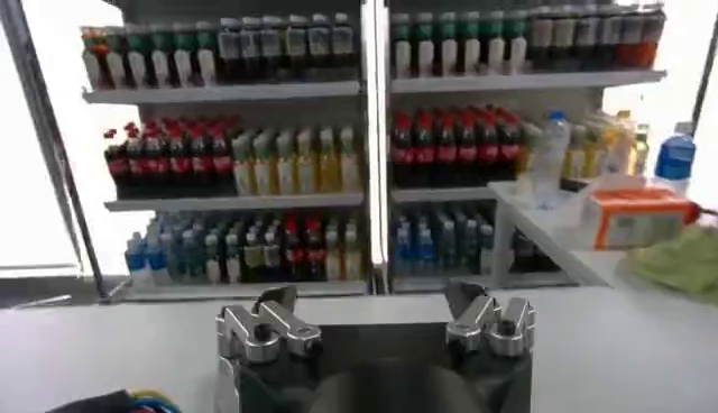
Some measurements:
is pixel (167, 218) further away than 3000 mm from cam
nope
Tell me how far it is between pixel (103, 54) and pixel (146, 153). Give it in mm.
323
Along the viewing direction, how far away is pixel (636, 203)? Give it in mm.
638
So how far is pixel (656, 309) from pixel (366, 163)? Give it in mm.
805
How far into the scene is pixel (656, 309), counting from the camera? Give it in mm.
493
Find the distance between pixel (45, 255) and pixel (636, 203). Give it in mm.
2716
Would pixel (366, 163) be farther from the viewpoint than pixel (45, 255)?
nope
